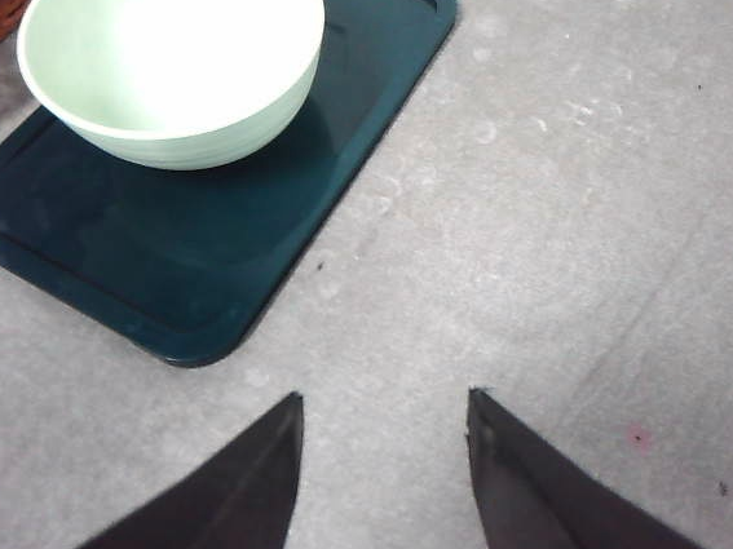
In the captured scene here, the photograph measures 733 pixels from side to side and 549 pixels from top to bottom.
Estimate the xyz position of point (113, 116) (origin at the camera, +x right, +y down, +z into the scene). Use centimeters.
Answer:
(-12.2, -7.6, 28.7)

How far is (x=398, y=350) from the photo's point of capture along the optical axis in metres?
0.261

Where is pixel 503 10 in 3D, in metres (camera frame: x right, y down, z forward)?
(0.083, -0.159, 0.351)

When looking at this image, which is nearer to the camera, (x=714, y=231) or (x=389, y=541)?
(x=389, y=541)

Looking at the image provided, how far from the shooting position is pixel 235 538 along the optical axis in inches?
3.24

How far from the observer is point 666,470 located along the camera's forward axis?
0.238m

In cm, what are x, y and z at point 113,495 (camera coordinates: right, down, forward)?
(-10.0, 8.7, 23.6)

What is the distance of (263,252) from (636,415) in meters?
0.181

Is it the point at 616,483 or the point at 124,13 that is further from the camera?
the point at 124,13

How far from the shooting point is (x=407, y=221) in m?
0.289

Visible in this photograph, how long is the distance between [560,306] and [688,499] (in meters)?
0.092

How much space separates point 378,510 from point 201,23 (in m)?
0.256

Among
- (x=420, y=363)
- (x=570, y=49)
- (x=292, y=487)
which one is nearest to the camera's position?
(x=292, y=487)

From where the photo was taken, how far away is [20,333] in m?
0.264

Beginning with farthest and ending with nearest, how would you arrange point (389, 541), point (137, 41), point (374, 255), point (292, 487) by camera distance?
point (137, 41), point (374, 255), point (389, 541), point (292, 487)

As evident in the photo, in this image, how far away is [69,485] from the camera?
23.7 cm

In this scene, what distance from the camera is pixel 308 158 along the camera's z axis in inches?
11.85

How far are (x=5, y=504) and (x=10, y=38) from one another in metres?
0.257

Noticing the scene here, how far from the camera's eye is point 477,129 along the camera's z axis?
313 millimetres

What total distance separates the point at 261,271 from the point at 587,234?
159 mm

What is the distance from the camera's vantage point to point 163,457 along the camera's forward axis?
0.792 ft

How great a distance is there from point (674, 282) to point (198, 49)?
0.882 ft

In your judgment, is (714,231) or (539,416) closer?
(539,416)
